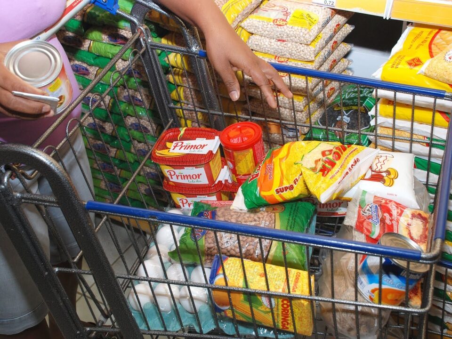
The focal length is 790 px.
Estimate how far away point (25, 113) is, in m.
1.15
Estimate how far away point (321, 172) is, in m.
1.25
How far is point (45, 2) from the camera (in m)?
1.29
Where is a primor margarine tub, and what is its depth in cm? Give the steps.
Pixel: (189, 156)
Opposite edges: (153, 149), (220, 164)
Apparent span = sqrt((220 - 153)^2 + (164 - 149)^2) = 69 px
Actual span ≈ 11.9 cm
Depth = focal length * actual span / apparent span = 790 * 11.9 / 69 = 136.2 cm
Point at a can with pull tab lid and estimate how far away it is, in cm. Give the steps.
Pixel: (41, 69)
Opposite edges: (16, 45), (71, 99)
Apparent span = sqrt((71 - 16)^2 + (99 - 45)^2) = 77 px
Actual span ≈ 11.1 cm
Depth = focal length * actual span / apparent span = 790 * 11.1 / 77 = 113.9 cm
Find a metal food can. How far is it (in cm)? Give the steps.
Pixel: (389, 272)
Opposite edges: (368, 299), (414, 241)
Apparent span = sqrt((414 - 368)^2 + (299 - 241)^2) = 74 px
Actual span ≈ 10.5 cm
Depth = focal length * actual span / apparent span = 790 * 10.5 / 74 = 112.1 cm
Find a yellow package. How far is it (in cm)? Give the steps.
Pixel: (263, 300)
Opposite edges: (211, 275), (311, 311)
Apparent span = sqrt((311 - 211)^2 + (311 - 275)^2) = 106 px
Actual span ≈ 16.4 cm
Depth = focal length * actual span / apparent span = 790 * 16.4 / 106 = 122.2 cm
